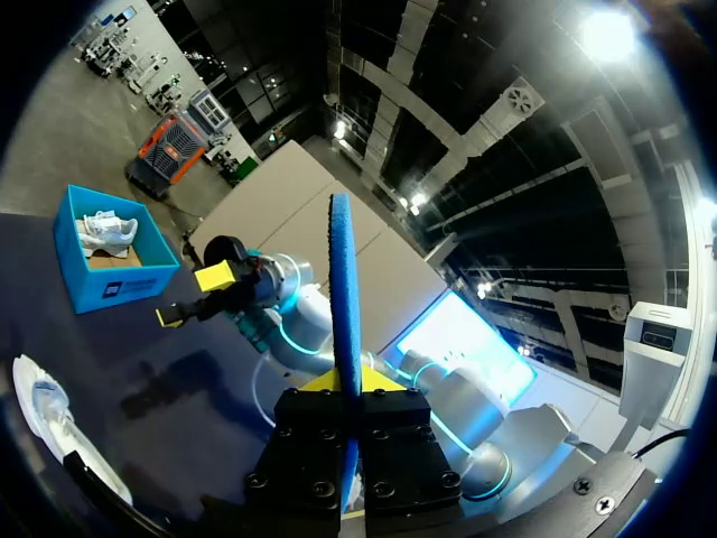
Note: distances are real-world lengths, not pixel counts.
**Question:** Checking: how far is the point at column 549, row 198 from the point at column 194, row 319?
**Answer:** 5.61 m

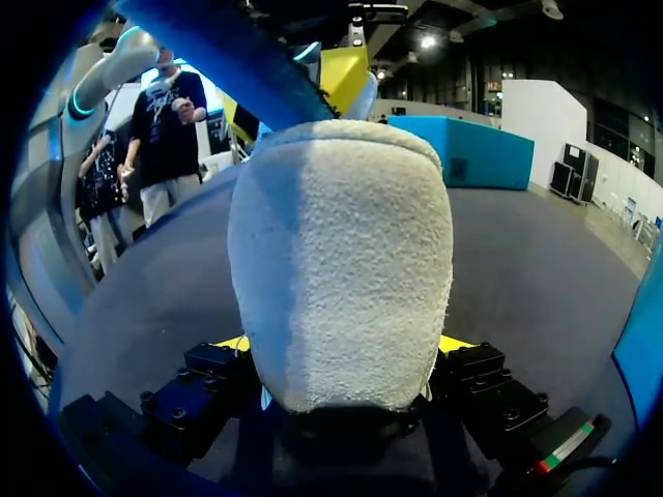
**Question:** Checking: how far is the point at column 226, row 187 from the point at column 489, row 317?
**Answer:** 0.59 m

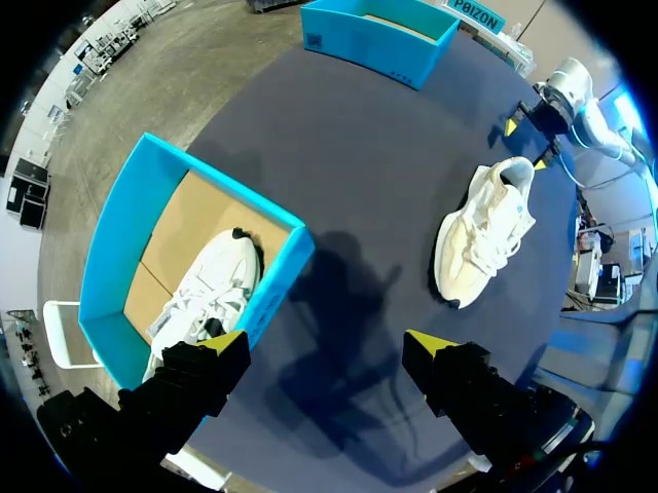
**Question:** Checking: how far is the point at column 487, row 306 from the point at column 178, row 192?
**Answer:** 0.62 m

